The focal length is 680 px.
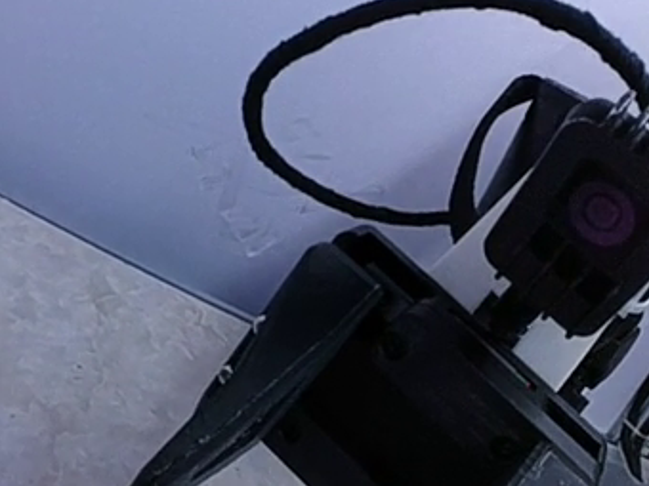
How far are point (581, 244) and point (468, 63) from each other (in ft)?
1.656

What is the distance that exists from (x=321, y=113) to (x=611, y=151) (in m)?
0.529

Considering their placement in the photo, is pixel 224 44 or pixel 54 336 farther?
pixel 224 44

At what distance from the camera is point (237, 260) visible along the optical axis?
2.305 feet

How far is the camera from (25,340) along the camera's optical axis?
1.522 feet

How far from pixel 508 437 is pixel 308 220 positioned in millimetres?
526

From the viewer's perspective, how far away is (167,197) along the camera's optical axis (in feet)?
2.249

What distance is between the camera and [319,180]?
66.2 centimetres

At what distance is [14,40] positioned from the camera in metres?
0.638

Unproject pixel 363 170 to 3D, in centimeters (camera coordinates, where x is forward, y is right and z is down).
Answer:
(65.3, 3.8, -7.0)

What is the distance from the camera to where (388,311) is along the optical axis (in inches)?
6.73

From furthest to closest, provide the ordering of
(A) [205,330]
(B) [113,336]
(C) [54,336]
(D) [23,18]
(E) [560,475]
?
1. (D) [23,18]
2. (A) [205,330]
3. (B) [113,336]
4. (C) [54,336]
5. (E) [560,475]

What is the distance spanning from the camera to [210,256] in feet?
2.307

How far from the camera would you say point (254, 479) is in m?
0.455

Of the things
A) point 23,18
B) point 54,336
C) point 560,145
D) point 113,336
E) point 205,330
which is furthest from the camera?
point 23,18

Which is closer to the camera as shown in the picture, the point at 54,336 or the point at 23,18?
the point at 54,336

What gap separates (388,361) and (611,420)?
66.6 centimetres

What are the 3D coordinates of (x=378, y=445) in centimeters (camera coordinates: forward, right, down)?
(17.9, 1.5, 5.5)

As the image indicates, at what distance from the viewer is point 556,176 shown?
13.2 cm

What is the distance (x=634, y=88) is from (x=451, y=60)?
0.481 m

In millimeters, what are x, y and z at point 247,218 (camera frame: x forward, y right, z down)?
(684, -79, -25)

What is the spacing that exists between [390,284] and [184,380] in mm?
375

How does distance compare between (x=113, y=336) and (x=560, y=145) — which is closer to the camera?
(x=560, y=145)
